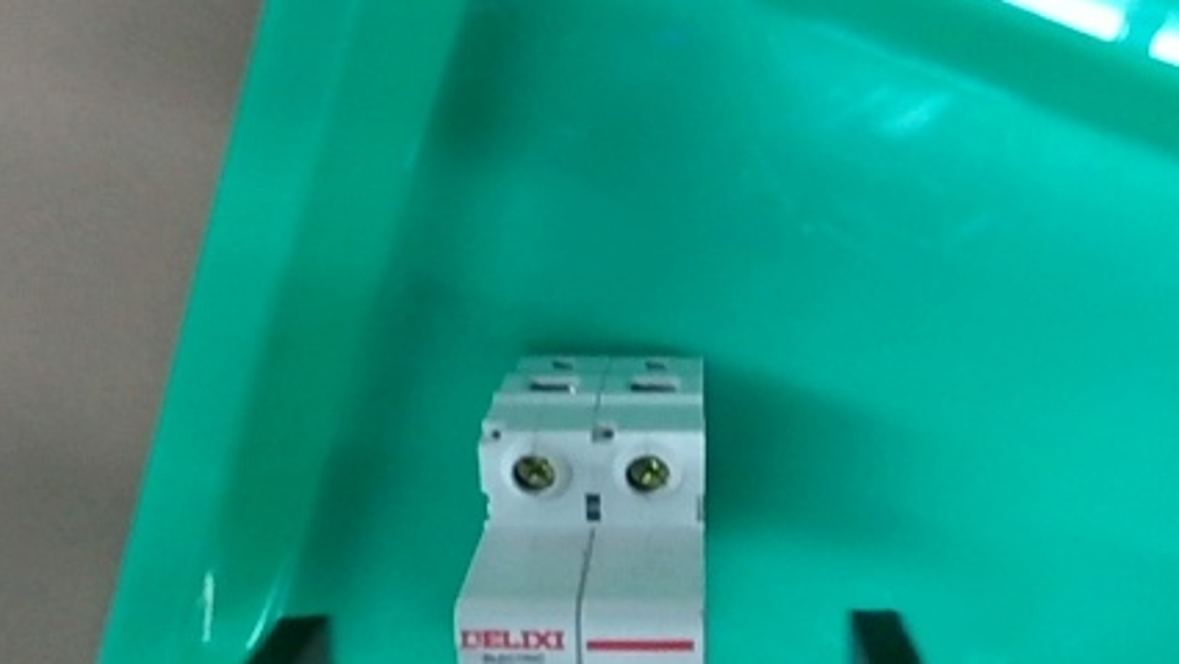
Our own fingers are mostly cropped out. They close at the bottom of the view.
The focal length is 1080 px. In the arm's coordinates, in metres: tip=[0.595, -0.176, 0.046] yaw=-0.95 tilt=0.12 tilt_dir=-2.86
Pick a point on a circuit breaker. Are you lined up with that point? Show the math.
Circuit breaker: at (588, 657)
Where the gripper would land: (589, 648)
Gap right in the picture ≈ 0.001 m
Gap up in the picture ≈ 0.008 m
Picture right, in the arm's axes = (cos(yaw), sin(yaw)) = (cos(-0.95), sin(-0.95)) = (0.582, -0.813)
Picture up, in the arm's axes = (-sin(yaw), cos(yaw)) = (0.813, 0.582)
Move = gap right × picture right + gap up × picture up = 0.001 × (0.582, -0.813) + 0.008 × (0.813, 0.582) = (0.007, 0.004) m
Target = tip + move = (0.595, -0.176) + (0.007, 0.004) = (0.602, -0.172) m
Length of the move = √(0.007² + 0.004²) = 0.008 m
Lined up (within 0.02 m)? 0.008 < 0.02, so yes
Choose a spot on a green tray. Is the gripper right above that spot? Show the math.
Green tray: at (408, 9)
Where the gripper would land: (589, 648)
Gap right in the picture ≈ -0.032 m
Gap up in the picture ≈ 0.096 m
Picture right, in the arm's axes = (cos(yaw), sin(yaw)) = (cos(-0.95), sin(-0.95)) = (0.582, -0.813)
Picture up, in the arm's axes = (-sin(yaw), cos(yaw)) = (0.813, 0.582)
Move = gap right × picture right + gap up × picture up = -0.032 × (0.582, -0.813) + 0.096 × (0.813, 0.582) = (0.059, 0.082) m
Target = tip + move = (0.595, -0.176) + (0.059, 0.082) = (0.654, -0.094) m
Length of the move = √(0.059² + 0.082²) = 0.101 m
Lined up (within 0.02 m)? 0.101 ≥ 0.02, so no
